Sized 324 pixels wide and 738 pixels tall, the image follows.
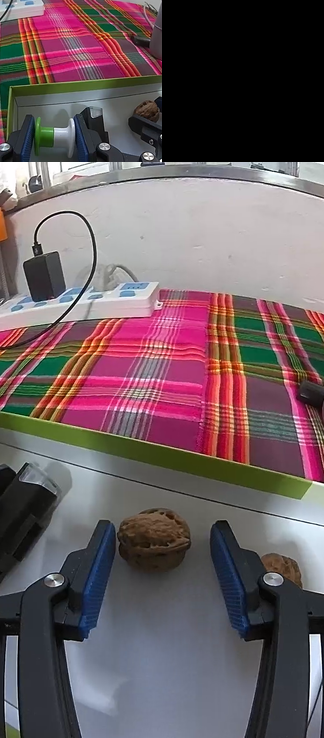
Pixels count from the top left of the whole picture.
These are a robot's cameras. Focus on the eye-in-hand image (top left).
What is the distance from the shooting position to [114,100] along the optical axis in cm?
17.1

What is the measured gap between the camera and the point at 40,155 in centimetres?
11.7

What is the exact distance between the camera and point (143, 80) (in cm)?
16.3

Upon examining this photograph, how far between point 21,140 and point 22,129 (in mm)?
13

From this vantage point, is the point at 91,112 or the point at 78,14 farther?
the point at 78,14

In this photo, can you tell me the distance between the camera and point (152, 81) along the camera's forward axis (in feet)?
0.556

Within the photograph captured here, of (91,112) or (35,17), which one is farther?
(35,17)

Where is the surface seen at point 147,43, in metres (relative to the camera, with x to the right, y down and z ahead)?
(0.133, -0.073, 0.266)

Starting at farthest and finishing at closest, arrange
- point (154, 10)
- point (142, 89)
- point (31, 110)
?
point (154, 10) → point (142, 89) → point (31, 110)

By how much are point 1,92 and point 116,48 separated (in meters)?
0.190

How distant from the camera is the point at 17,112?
0.139m

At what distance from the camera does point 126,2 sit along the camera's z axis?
456 millimetres

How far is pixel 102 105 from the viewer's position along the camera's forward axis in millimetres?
164

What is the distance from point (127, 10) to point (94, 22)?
0.179 metres

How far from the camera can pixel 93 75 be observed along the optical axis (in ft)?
0.629

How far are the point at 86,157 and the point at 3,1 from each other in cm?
33.3

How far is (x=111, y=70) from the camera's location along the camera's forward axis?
206 mm

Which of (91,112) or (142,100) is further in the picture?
(142,100)

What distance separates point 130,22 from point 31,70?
278 millimetres

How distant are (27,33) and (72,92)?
150 mm

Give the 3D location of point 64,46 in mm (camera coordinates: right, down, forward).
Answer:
(-24, -52, 222)

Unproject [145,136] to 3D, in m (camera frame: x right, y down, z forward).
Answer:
(0.060, 0.049, 0.118)

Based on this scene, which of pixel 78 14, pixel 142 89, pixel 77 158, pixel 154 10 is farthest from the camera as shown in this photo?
pixel 154 10
